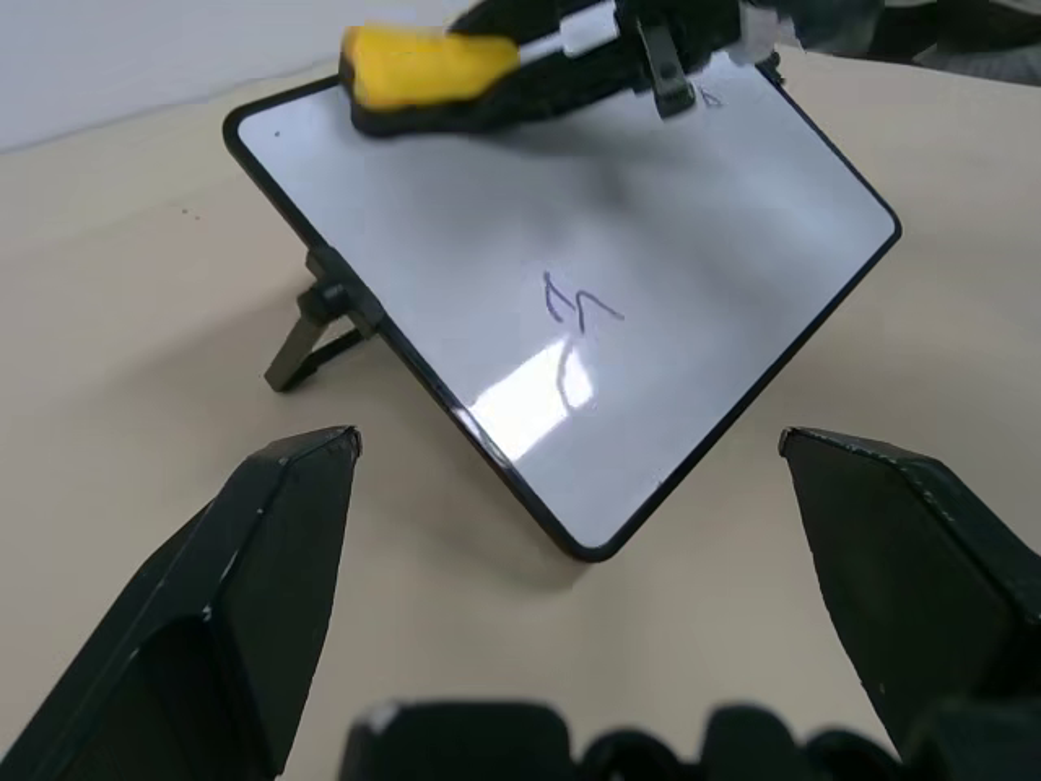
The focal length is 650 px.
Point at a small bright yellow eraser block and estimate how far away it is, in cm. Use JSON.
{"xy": [407, 65], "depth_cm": 22.6}
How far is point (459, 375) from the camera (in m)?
0.213
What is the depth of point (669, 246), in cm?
27.1
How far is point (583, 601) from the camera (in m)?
0.209
